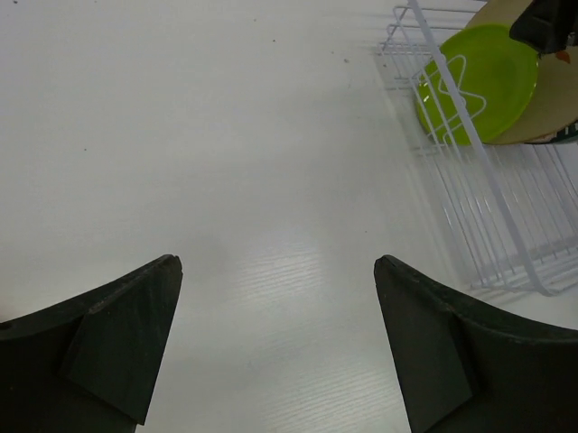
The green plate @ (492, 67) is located 432 millimeters from the end effector's fingertips.
